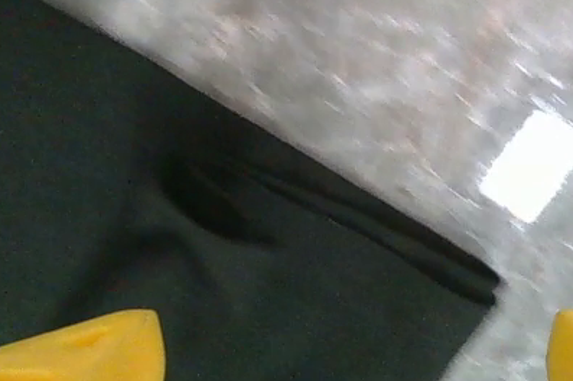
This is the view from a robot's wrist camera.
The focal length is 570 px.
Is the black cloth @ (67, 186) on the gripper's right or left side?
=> Left, that's it.
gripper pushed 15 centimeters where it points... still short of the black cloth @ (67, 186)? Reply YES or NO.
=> NO
